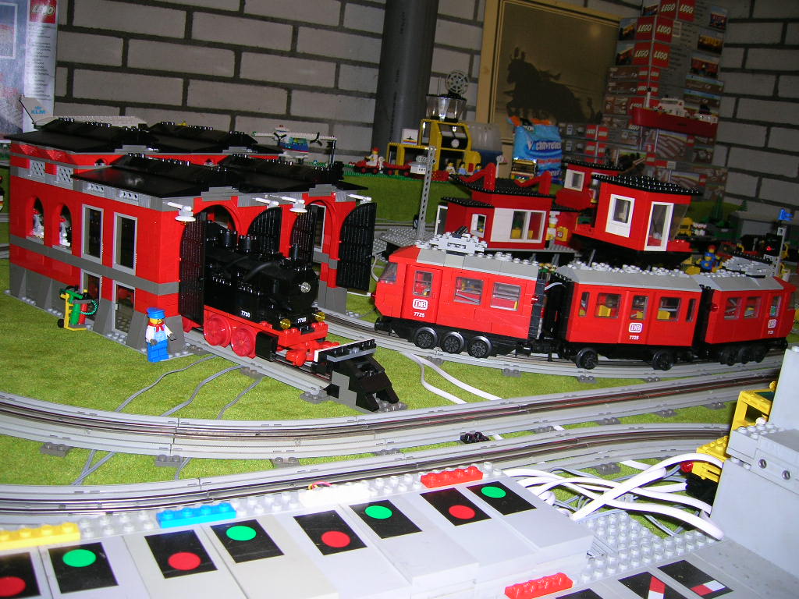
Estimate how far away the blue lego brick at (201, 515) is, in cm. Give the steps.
Edges: (156, 520), (236, 510)
True size ≈ 3.5 cm
Size in the image = √((236 − 156)² + (520 − 510)²) = 81 px
Focal length ≈ 780 px
Distance from the camera = focal length × true size / size in the image = 780 × 3.5 / 81 = 33.7 cm
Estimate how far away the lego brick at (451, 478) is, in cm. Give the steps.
Edges: (420, 482), (482, 472)
True size ≈ 3.2 cm
Size in the image = √((482 − 420)² + (482 − 472)²) = 63 px
Distance from the camera = focal length × true size / size in the image = 780 × 3.2 / 63 = 39.6 cm
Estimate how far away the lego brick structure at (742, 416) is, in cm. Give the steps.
Edges: (775, 380), (698, 499)
True size ≈ 8.9 cm
Size in the image = √((775 − 698)² + (499 − 380)²) = 142 px
Distance from the camera = focal length × true size / size in the image = 780 × 8.9 / 142 = 48.9 cm
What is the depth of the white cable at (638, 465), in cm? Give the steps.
Edges: (621, 461), (648, 468)
True size ≈ 1.8 cm
Size in the image = √((648 − 621)² + (468 − 461)²) = 28 px
Distance from the camera = focal length × true size / size in the image = 780 × 1.8 / 28 = 50.1 cm
